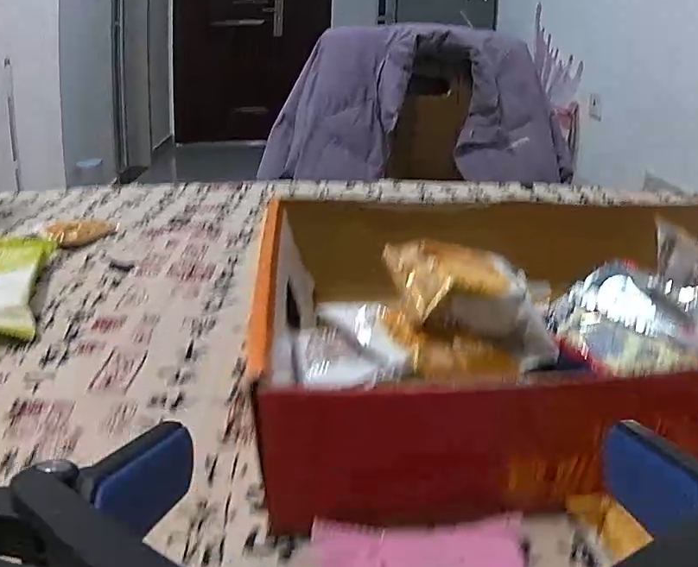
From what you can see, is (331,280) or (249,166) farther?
(249,166)

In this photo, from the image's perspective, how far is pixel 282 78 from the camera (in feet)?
15.111

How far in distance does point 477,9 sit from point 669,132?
173.6 centimetres

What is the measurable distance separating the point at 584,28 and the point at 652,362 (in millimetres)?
2009

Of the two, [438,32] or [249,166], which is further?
[249,166]

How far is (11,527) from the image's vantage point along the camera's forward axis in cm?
8.4

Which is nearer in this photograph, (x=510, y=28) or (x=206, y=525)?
(x=206, y=525)

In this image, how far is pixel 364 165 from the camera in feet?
4.037

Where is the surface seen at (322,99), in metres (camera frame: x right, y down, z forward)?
(-0.054, -0.356, 1.221)

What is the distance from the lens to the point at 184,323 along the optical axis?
397 millimetres

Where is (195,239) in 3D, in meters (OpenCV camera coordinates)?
(-0.132, -0.037, 0.546)

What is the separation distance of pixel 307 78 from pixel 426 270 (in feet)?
3.453

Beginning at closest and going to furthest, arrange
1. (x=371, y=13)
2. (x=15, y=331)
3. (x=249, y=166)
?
(x=15, y=331) < (x=249, y=166) < (x=371, y=13)

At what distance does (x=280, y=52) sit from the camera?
4.540 metres

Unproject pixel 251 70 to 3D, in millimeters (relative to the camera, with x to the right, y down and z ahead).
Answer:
(-733, -1564, 4558)

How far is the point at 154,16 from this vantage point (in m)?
4.021

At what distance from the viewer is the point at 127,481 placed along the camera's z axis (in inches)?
4.30

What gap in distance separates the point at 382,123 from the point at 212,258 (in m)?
0.780

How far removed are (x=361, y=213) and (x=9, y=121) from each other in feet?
8.595

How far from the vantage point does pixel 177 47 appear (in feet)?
14.587

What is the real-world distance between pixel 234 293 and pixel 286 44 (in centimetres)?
445.9

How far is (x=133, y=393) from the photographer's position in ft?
1.054

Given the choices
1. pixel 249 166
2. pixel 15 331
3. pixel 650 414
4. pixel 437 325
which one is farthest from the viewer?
pixel 249 166
